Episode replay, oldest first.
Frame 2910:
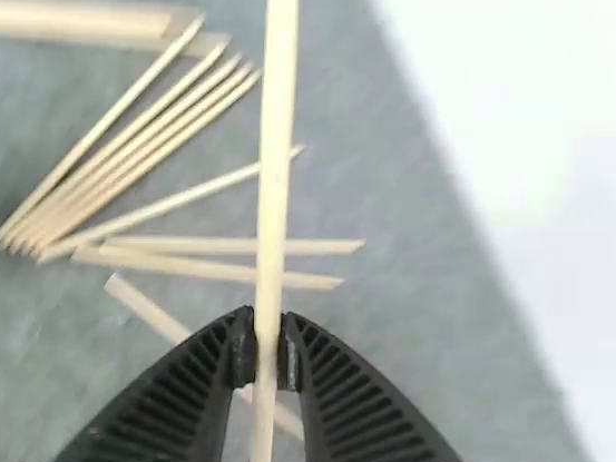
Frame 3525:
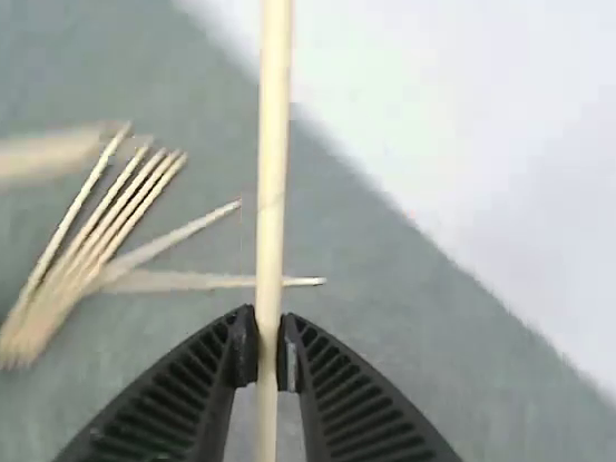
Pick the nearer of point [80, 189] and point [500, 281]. Point [80, 189] is closer.
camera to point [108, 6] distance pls Maybe 56.5 centimetres.
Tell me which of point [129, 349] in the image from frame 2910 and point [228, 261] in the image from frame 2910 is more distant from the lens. Point [228, 261] in the image from frame 2910 is further away.
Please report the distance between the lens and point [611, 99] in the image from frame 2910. 34.4 centimetres from the camera.
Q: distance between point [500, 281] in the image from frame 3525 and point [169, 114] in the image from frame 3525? About 37.6 centimetres.
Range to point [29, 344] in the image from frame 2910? That's 30.6 centimetres.
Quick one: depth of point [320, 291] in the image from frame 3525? Looks like 47.2 centimetres.
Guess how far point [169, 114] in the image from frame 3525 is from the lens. Maybe 51.8 centimetres.
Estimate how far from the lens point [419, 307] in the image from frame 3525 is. Looks like 50.3 centimetres.
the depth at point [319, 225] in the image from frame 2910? About 43.3 centimetres.
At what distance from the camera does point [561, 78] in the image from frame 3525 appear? The depth is 38.3 centimetres.
